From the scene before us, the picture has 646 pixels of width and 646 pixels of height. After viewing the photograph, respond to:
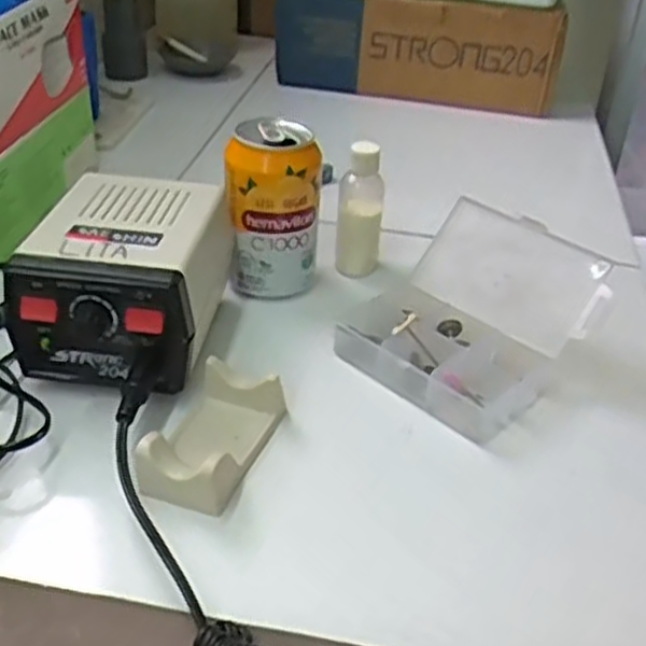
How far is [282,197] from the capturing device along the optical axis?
510 millimetres

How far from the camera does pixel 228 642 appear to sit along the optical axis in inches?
12.71

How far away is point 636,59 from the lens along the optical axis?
1072 millimetres

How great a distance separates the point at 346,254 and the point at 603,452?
0.23 m

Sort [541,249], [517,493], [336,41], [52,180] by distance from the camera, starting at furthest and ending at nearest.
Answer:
[336,41]
[52,180]
[541,249]
[517,493]

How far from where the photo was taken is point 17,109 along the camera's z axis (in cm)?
56.0

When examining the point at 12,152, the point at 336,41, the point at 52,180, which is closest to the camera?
the point at 12,152

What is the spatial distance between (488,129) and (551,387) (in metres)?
0.47

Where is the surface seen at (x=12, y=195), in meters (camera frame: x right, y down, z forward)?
(-0.218, -0.089, 0.563)

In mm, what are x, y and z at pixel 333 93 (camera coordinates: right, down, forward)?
(11, -250, 871)

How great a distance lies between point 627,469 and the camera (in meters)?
0.45

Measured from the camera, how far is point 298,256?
0.54 meters

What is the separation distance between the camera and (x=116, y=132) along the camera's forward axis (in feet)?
2.53

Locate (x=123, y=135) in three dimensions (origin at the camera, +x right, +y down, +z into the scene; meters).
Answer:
(-0.192, -0.181, 0.772)

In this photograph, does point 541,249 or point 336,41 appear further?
point 336,41

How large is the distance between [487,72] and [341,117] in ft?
0.54

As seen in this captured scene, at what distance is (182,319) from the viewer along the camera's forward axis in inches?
16.95

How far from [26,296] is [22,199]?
0.563 feet

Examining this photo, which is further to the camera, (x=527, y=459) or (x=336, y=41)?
(x=336, y=41)

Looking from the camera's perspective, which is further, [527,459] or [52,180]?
[52,180]

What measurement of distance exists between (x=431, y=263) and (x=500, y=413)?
5.11 inches

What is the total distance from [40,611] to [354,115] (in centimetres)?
65.5

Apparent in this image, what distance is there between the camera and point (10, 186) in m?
0.56
